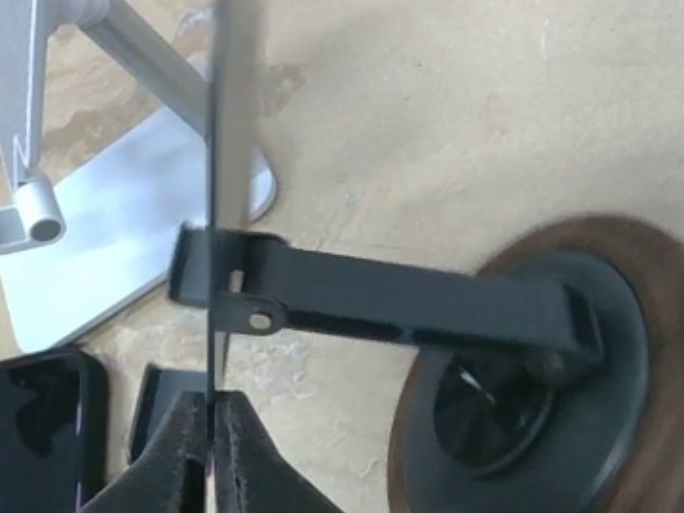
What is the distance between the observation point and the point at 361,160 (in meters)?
0.272

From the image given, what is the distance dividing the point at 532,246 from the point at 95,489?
14.9 cm

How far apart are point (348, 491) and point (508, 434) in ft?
0.178

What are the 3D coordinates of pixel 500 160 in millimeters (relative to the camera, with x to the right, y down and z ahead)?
(45, -27, 254)

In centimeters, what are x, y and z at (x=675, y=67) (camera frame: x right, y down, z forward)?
(9.0, -5.1, 24.7)

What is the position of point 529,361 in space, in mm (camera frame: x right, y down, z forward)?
(41, 24, 189)

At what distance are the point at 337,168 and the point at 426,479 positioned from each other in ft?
0.367

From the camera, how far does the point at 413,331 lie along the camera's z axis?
17.2cm

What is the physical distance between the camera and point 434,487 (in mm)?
201

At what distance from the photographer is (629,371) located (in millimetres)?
186

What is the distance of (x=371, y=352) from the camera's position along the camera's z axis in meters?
0.242

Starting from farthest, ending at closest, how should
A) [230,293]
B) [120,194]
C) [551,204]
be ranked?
[120,194] → [551,204] → [230,293]

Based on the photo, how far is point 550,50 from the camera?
0.264 metres

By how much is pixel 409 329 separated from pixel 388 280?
0.43 inches

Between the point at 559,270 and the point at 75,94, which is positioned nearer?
the point at 559,270

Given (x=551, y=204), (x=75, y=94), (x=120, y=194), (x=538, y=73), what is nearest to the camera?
(x=551, y=204)

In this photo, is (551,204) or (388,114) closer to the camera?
(551,204)

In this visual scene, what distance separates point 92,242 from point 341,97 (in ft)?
0.332

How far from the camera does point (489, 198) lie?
9.84 inches

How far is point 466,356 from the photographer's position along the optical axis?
8.05 inches

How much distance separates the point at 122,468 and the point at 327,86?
14.6 centimetres

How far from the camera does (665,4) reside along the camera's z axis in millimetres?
257

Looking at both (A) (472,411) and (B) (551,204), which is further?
(B) (551,204)
